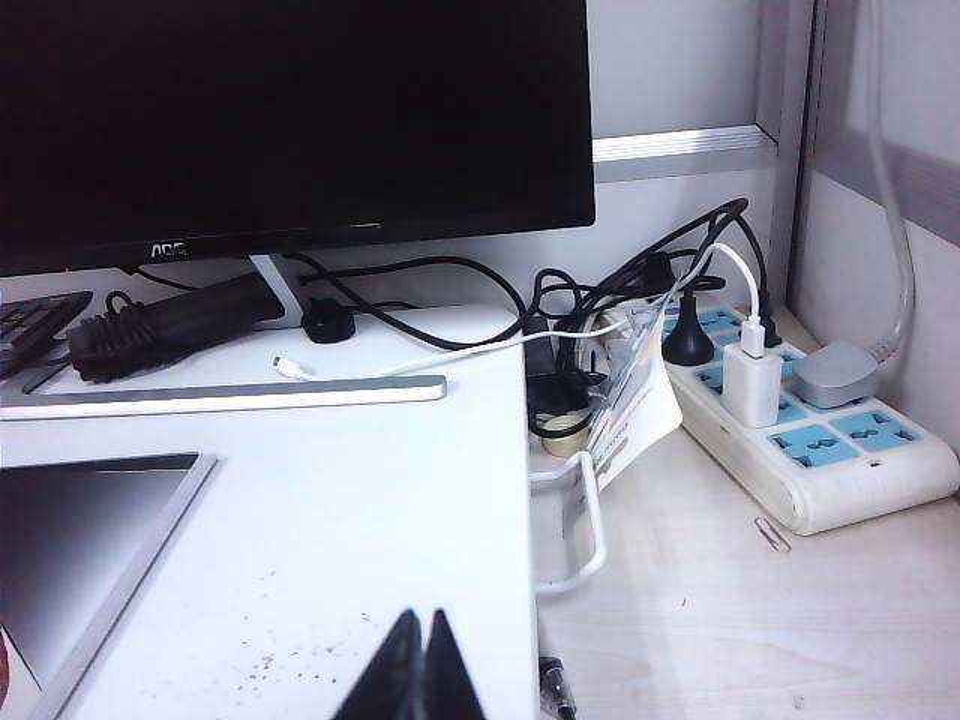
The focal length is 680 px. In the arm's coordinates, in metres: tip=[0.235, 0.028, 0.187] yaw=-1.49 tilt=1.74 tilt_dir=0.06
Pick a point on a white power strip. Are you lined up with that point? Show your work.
White power strip: at (810, 435)
Spot straight below the gripper: below the picture
Offset right in the picture ≈ 0.169 m
Offset up in the picture ≈ 0.268 m
Picture right, in the arm's axes = (cos(yaw), sin(yaw)) = (cos(-1.49), sin(-1.49)) = (0.081, -0.997)
Picture up, in the arm's axes = (-sin(yaw), cos(yaw)) = (0.997, 0.081)
Move = offset right · picture right + offset up · picture up = 0.169 · (0.081, -0.997) + 0.268 · (0.997, 0.081) = (0.281, -0.147) m
Target = tip + move = (0.235, 0.028) + (0.281, -0.147) = (0.516, -0.119) m
Length of the move = √(0.281² + (-0.147)²) = 0.317 m
Lined up (within 0.02 m)? 0.317 ≥ 0.02, so no
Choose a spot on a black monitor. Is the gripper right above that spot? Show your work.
Black monitor: at (284, 122)
Spot straight below the gripper: below the picture
Offset right in the picture ≈ -0.114 m
Offset up in the picture ≈ 0.349 m
Picture right, in the arm's axes = (cos(yaw), sin(yaw)) = (cos(-1.49), sin(-1.49)) = (0.081, -0.997)
Picture up, in the arm's axes = (-sin(yaw), cos(yaw)) = (0.997, 0.081)
Move = offset right · picture right + offset up · picture up = -0.114 · (0.081, -0.997) + 0.349 · (0.997, 0.081) = (0.339, 0.142) m
Target = tip + move = (0.235, 0.028) + (0.339, 0.142) = (0.574, 0.170) m
Length of the move = √(0.339² + 0.142²) = 0.368 m
Lined up (within 0.02 m)? 0.368 ≥ 0.02, so no
